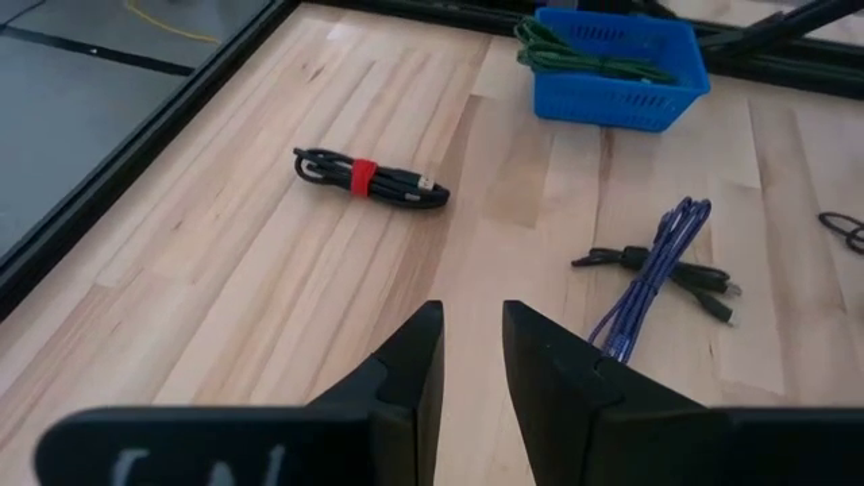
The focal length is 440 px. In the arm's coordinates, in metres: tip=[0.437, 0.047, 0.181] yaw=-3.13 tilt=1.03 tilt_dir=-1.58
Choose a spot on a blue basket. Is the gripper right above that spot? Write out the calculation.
Blue basket: pixel (589, 99)
Where the gripper would land: (447, 479)
Error right in the picture ≈ 0.130 m
Error up in the picture ≈ 0.295 m
Picture right, in the arm's axes = (cos(yaw), sin(yaw)) = (cos(-3.13), sin(-3.13)) = (-1.000, -0.012)
Picture up, in the arm's axes = (-sin(yaw), cos(yaw)) = (0.012, -1.000)
Move = error right × picture right + error up × picture up = 0.130 × (-1.000, -0.012) + 0.295 × (0.012, -1.000) = (-0.126, -0.297) m
Target = tip + move = (0.437, 0.047) + (-0.126, -0.297) = (0.311, -0.250) m
Distance to move = √((-0.126)² + (-0.297)²) = 0.323 m
Lined up (within 0.02 m)? 0.323 ≥ 0.02, so no
